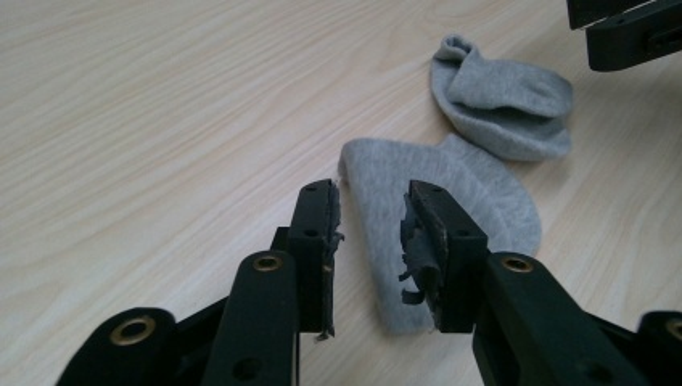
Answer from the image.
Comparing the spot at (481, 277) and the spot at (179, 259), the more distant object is the spot at (179, 259).
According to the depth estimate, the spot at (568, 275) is 15.7 centimeters from the camera.
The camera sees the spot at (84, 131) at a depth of 18.8 centimeters.
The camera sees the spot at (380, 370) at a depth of 13.1 centimeters.
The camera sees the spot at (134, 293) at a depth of 14.2 centimeters.
